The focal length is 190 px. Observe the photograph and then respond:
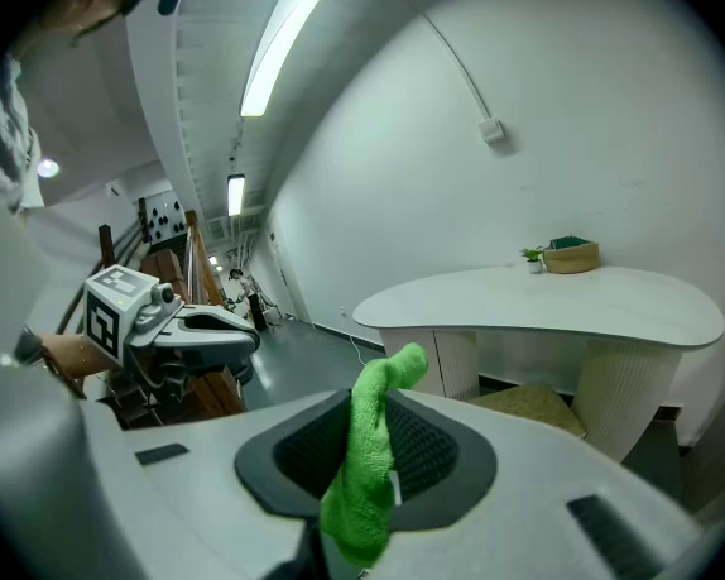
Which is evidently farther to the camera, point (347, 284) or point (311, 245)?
point (311, 245)

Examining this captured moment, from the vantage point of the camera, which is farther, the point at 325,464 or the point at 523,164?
the point at 523,164

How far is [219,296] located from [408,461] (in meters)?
3.088

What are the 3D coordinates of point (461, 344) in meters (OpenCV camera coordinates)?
(0.367, 0.200, 0.639)

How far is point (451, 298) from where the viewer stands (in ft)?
1.989

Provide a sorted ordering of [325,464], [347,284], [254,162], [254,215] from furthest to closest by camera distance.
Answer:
[254,215] > [254,162] > [347,284] > [325,464]

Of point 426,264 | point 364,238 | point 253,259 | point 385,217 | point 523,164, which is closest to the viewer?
point 523,164

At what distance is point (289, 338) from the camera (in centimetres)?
301.1

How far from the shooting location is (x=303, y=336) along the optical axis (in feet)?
9.459

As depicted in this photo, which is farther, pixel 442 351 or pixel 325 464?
pixel 442 351

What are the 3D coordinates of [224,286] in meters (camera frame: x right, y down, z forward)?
(-3.301, -0.107, 3.977)

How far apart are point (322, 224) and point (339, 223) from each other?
311 mm

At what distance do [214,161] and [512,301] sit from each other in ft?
9.987

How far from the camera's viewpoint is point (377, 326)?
586 mm

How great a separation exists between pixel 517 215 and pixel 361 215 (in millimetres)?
1023

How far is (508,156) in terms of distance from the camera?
570 millimetres

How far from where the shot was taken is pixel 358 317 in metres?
0.723

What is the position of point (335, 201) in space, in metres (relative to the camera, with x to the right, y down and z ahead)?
(-0.239, -0.775, 1.575)

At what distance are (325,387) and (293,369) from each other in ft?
2.068

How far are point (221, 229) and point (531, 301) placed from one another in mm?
4742

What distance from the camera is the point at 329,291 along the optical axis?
225.1 centimetres

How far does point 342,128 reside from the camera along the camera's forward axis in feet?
3.920

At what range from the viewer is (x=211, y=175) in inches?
76.30
